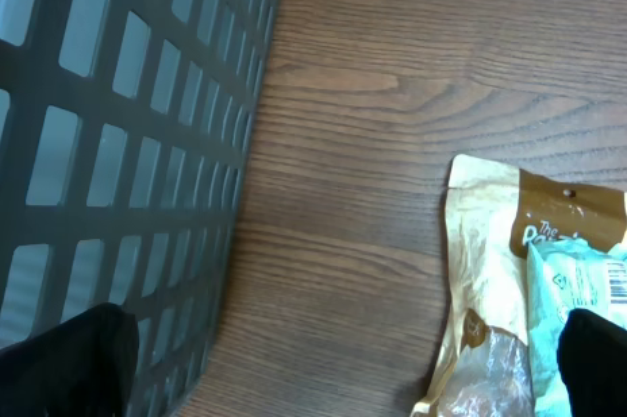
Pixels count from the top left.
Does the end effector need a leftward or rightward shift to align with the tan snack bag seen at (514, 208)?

Right

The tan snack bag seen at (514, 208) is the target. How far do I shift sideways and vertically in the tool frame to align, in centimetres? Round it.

11 cm right, 7 cm down

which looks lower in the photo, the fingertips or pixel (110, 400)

Pixel (110, 400)

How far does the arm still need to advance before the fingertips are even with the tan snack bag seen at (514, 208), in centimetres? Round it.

17 cm

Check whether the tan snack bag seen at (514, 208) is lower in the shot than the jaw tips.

No

